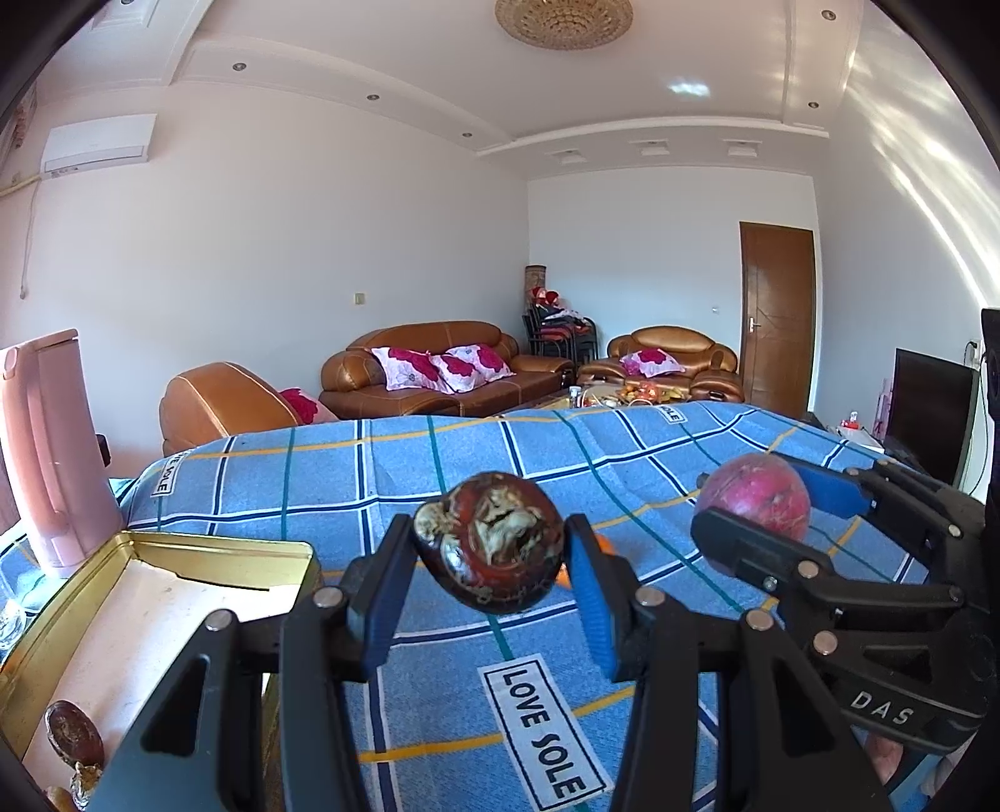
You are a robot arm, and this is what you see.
Seen from the camera, does the open gold tin at pixel (218, 542) have to move closer or farther to get over to the red fruit at pixel (757, 494)? closer
Looking at this image, is the dark red-brown fruit at pixel (494, 555) placed to the right or the left of the open gold tin at pixel (218, 542)? right
Is the 6 centimetres opening of the gripper wide enough for the dark red-brown fruit at pixel (494, 555)? yes
In this wrist-camera shot, is the open gold tin at pixel (218, 542) to the right or the left of the red fruit at pixel (757, 494)? left
Toward which side of the frame must the red fruit at pixel (757, 494) be moved to get to the blue checked cloth at pixel (439, 462)? Say left or right. left
Toward the red fruit at pixel (757, 494): does the blue checked cloth at pixel (439, 462) go closer to the camera or farther from the camera? closer
Does the dark red-brown fruit at pixel (494, 555) have to move farther from or closer to the camera to get to the open gold tin at pixel (218, 542)? farther
